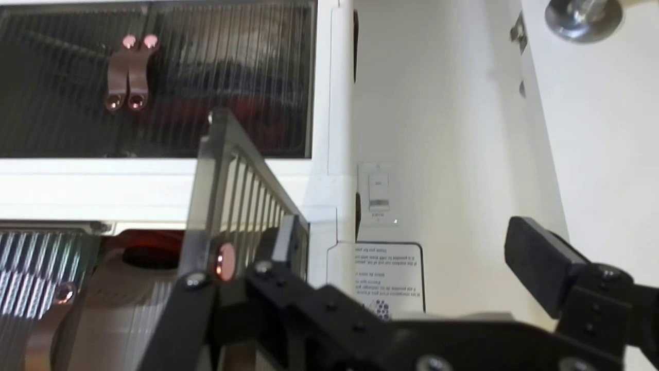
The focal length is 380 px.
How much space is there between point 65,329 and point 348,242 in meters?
0.24

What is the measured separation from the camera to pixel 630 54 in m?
0.52

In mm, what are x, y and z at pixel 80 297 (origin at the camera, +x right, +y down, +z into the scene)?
(-216, 97, 329)

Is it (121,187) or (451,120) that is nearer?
(121,187)

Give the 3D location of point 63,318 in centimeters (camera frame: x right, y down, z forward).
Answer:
(-21.9, 10.9, 31.1)

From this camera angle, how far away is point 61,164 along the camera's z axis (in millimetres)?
358

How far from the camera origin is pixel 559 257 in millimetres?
128

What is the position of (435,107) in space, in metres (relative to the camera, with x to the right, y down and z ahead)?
(0.158, -0.117, 0.563)

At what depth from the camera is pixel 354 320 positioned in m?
0.09

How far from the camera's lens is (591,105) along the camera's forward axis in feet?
1.66

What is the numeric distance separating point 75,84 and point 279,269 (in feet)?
1.30

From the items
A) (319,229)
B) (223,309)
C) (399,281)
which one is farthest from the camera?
(399,281)

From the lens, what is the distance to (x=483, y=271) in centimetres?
49.1

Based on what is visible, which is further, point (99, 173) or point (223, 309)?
point (99, 173)

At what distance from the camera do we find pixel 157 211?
0.34 meters

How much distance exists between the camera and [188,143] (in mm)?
361

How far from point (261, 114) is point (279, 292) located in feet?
0.95

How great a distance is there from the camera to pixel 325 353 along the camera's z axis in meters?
0.09

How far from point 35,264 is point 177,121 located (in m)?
0.18

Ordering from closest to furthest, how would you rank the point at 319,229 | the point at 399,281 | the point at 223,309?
the point at 223,309 → the point at 319,229 → the point at 399,281

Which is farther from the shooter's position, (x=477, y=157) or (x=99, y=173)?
(x=477, y=157)

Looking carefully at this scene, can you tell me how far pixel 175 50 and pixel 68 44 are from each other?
0.12 metres
